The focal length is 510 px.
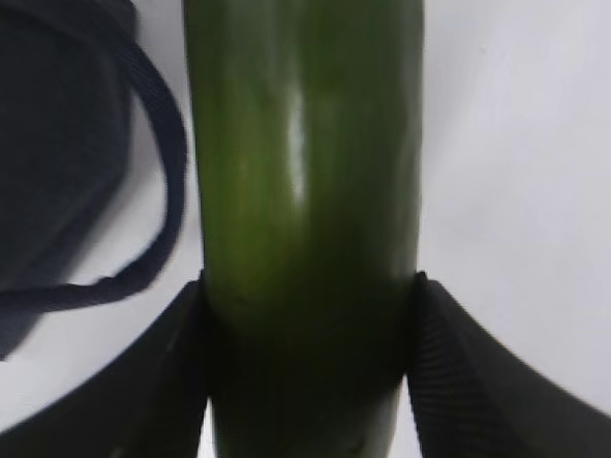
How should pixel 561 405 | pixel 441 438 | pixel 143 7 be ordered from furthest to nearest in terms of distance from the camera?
pixel 143 7 > pixel 441 438 > pixel 561 405

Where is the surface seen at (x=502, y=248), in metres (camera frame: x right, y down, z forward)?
(0.128, 0.013, 0.328)

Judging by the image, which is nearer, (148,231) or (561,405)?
(561,405)

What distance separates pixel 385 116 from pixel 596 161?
0.30 meters

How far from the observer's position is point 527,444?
0.202 ft

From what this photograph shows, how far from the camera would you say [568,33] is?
1.097 feet

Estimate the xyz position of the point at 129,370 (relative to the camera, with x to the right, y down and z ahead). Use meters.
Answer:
(-0.027, 0.022, 0.082)

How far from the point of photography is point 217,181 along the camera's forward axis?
9.2 cm

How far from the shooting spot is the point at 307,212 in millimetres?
88

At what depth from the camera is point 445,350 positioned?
9.0cm

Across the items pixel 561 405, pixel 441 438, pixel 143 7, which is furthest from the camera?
pixel 143 7

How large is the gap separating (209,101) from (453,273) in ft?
0.89

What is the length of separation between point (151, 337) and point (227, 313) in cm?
1.5

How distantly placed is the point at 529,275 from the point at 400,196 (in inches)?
10.44

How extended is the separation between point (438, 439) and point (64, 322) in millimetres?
298

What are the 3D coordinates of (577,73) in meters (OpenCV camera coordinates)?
(0.181, -0.103, 0.333)

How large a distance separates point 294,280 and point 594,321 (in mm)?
300

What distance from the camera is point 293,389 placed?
0.326ft

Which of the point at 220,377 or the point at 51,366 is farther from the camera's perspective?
the point at 51,366

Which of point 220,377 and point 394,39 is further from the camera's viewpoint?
point 220,377

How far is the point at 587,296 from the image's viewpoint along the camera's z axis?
1.064 ft

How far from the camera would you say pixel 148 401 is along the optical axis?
0.07 m

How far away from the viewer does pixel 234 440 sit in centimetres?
10.8
